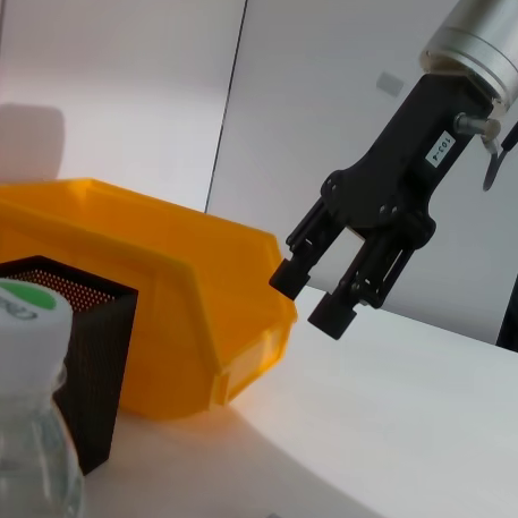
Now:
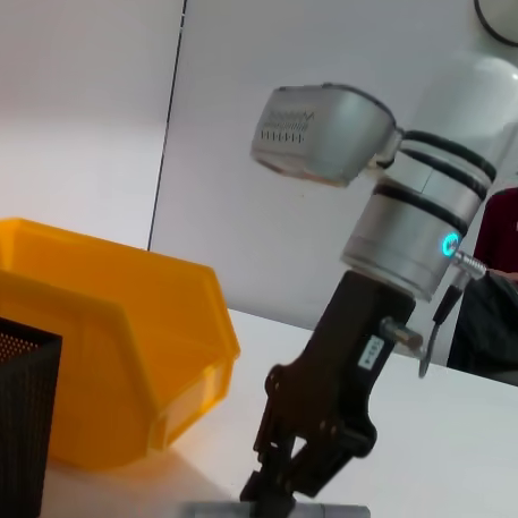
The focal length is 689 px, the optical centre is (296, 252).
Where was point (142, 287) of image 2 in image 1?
[205, 250]
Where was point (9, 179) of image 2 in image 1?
[81, 141]
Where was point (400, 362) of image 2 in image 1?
[450, 338]
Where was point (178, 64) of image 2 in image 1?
[242, 33]
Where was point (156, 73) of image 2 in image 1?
[221, 41]
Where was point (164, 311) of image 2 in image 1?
[226, 274]
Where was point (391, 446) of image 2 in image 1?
[441, 417]
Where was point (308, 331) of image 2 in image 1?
hidden
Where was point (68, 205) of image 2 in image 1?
[133, 169]
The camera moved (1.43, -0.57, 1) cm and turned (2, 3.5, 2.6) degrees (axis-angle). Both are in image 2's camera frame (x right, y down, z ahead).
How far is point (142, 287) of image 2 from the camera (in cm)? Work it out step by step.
Same point in image 1: (205, 250)
Lens distortion: small
With the camera's turn undone = (205, 250) rotated by (-2, -3.5, -2.6) degrees = (162, 279)
Parallax in x = 162 - 142 = 20 px
Pixels from centre = 162 - 296 = -134 px
Depth = (focal length * move right - pixels from centre * move ahead) / parallax = (689 * 1.43 - (-134) * 1) / 20 = (985.27 - (-134)) / 20 = 1119.27 / 20 = 56.0 cm
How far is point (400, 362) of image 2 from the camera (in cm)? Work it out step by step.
Same point in image 1: (450, 338)
Lens distortion: small
With the camera's turn undone = (450, 338) rotated by (-2, -3.5, -2.6) degrees = (411, 355)
Parallax in x = 411 - 400 = 11 px
Pixels from centre = 411 - 296 = 115 px
Depth = (focal length * move right - pixels from centre * move ahead) / parallax = (689 * 1.43 - 115 * 1) / 11 = (985.27 - 115) / 11 = 870.27 / 11 = 79.1 cm
